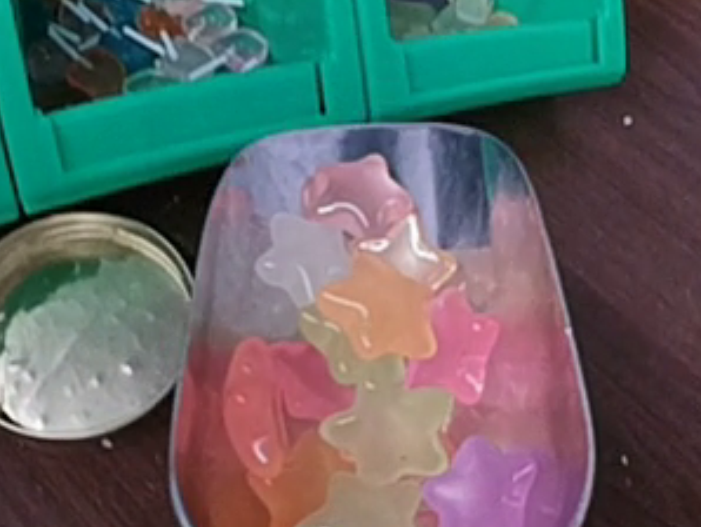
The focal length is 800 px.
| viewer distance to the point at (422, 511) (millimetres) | 102 |
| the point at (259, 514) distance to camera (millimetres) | 99 |
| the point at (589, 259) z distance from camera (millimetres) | 293 |
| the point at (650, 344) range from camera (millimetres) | 274 |
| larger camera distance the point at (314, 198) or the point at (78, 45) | point at (78, 45) |
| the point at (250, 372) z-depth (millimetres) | 113 |
